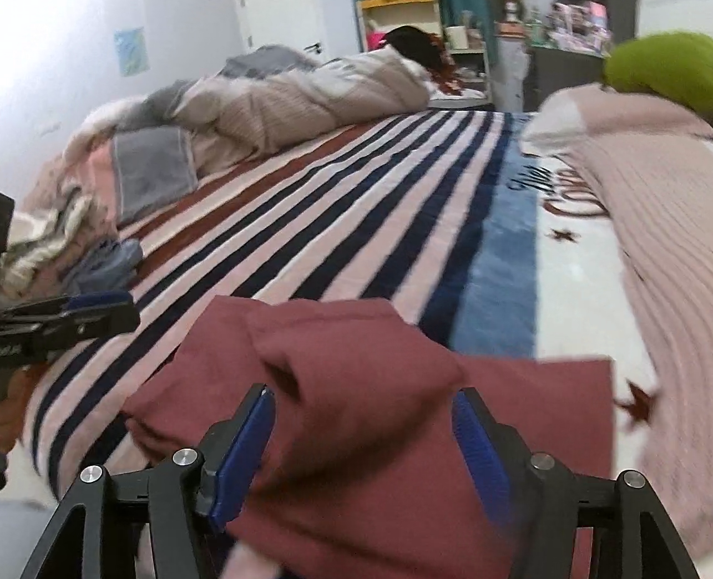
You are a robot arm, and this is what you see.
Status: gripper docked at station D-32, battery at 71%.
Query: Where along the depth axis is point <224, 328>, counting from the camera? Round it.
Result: ~23 cm
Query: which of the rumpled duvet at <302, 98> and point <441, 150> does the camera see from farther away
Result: the rumpled duvet at <302, 98>
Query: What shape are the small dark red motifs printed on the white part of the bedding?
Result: The small dark red motifs are star-shaped.
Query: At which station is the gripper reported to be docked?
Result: Station D-32
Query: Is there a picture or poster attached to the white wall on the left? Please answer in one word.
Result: Yes
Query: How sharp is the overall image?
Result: Somewhat soft and blurry
